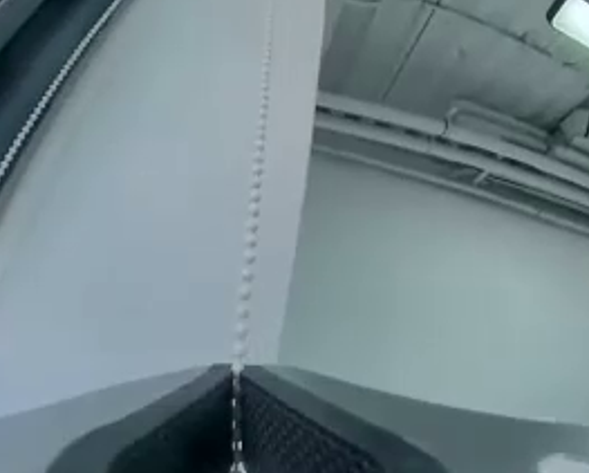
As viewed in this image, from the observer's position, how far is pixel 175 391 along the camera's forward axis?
0.088 metres

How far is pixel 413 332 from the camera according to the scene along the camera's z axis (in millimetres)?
1845

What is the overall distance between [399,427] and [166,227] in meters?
0.190

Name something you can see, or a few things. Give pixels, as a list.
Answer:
- bead chain [258, 142]

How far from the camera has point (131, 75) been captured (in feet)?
0.848

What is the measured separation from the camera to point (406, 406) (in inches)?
3.28

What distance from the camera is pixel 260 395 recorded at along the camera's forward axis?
0.094 meters

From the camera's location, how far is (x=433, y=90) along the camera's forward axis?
1.952 metres

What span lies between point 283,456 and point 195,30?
0.352 meters

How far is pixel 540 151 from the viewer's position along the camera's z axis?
197.1cm

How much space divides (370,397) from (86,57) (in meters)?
0.345

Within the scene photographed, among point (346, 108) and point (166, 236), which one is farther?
point (346, 108)

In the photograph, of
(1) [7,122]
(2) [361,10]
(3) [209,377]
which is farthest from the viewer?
(2) [361,10]

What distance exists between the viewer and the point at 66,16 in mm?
223

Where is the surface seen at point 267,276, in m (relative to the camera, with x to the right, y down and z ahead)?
(-0.017, 0.027, 0.223)

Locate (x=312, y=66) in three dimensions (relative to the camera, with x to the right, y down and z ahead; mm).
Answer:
(21, -162, 303)

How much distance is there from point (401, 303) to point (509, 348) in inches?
31.36

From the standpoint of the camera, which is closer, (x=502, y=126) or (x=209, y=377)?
(x=209, y=377)
